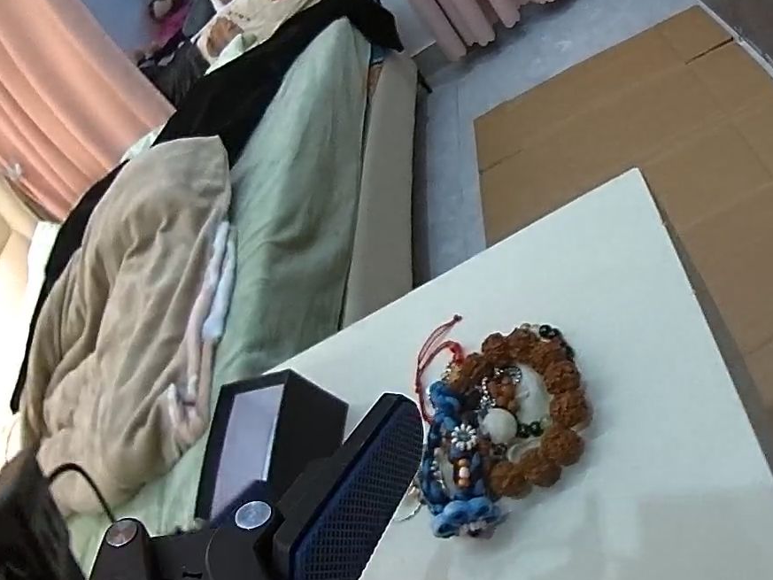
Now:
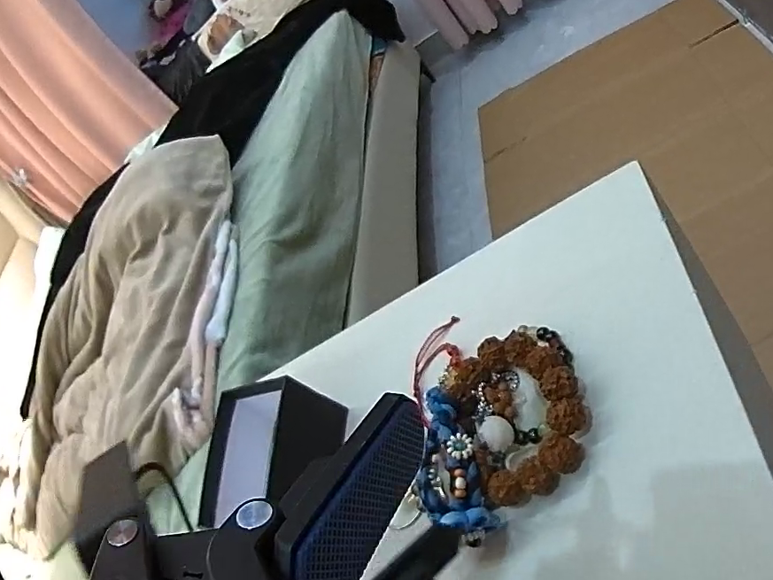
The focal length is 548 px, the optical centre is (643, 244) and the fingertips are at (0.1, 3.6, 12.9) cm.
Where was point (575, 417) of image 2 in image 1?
[577, 409]
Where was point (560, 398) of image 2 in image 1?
[563, 390]
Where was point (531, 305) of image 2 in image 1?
[533, 306]
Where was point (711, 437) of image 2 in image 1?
[713, 438]
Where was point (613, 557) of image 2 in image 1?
[613, 551]
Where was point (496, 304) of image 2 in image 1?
[496, 305]
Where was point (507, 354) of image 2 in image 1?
[511, 350]
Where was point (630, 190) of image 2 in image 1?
[632, 196]
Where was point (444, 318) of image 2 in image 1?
[446, 317]
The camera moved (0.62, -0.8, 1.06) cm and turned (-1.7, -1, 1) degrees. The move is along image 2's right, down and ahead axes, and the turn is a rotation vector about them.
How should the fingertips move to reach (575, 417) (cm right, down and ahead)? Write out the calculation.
Same point in image 1: (577, 409)
Lens distortion: small
Corrected for the turn = (577, 409) rotated by (1.7, 1, -1) degrees = (590, 392)
Shift in y = 392 - 417 = -25 px
Pixels from centre = 392 - 244 = 148 px
Depth = (focal length * move down - pixels from centre * move ahead) / shift = (548 * (-0.8) - 148 * 1.06) / (-25) = (-438.4 - 156.88) / (-25) = -595.28 / (-25) = 23.8 cm
Right of the camera: about -3.1 cm
Down from the camera: about 7.8 cm
Offset = (right, down, depth) - fingertips = (-3.1, 7.8, 23.8) - (0.1, 3.6, 12.9) = (-3.2, 4.2, 10.9) cm
Between the fingers? no
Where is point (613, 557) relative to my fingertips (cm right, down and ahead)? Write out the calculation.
Same point in image 1: (613, 551)
Lens distortion: too large to triangulate
Depth by eye: about 21.8 cm
Right of the camera: about -1.3 cm
Down from the camera: about 14.1 cm
Offset = (right, down, depth) - fingertips = (-1.3, 14.1, 21.8) - (0.1, 3.6, 12.9) = (-1.4, 10.5, 8.9) cm
Between the fingers? no
